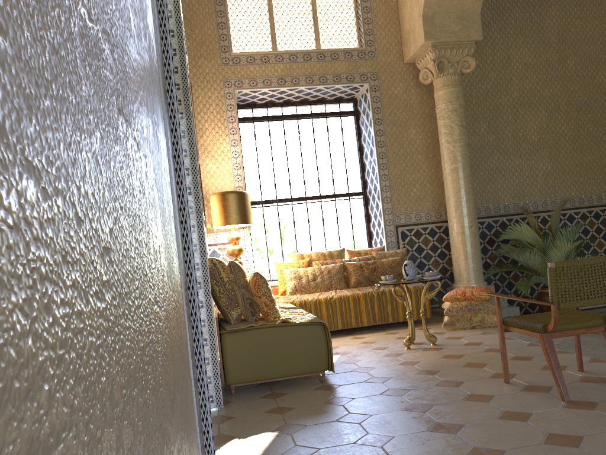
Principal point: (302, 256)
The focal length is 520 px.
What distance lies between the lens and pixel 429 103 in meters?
11.2

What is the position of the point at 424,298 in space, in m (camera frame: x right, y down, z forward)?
(1.77, 0.61, 7.66)

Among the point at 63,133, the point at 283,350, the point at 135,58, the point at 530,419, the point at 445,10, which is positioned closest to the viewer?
the point at 63,133

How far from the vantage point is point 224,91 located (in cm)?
1052

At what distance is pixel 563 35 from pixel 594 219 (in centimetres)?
419

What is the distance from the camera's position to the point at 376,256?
10.5 m

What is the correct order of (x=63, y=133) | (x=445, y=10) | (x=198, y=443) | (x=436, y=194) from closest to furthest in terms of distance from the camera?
(x=63, y=133) → (x=198, y=443) → (x=445, y=10) → (x=436, y=194)

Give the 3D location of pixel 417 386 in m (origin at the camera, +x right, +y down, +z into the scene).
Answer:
(1.20, 1.36, 5.50)

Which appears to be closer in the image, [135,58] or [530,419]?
[135,58]

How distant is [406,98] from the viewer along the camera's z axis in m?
11.1

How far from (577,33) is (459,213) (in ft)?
17.8

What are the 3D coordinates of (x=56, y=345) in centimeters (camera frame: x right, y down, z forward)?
(-18, 7, 39)

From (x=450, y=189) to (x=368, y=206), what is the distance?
207 centimetres

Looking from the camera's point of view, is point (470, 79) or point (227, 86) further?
point (470, 79)

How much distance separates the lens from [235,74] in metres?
10.6

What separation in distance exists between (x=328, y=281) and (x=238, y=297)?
13.2ft

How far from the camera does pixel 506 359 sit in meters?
5.26

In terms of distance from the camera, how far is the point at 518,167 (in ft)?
37.9

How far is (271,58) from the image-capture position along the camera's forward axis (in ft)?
35.1

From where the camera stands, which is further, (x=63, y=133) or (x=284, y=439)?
(x=284, y=439)

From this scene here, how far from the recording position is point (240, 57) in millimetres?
10581

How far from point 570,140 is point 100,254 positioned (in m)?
13.1

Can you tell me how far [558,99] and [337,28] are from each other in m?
5.19
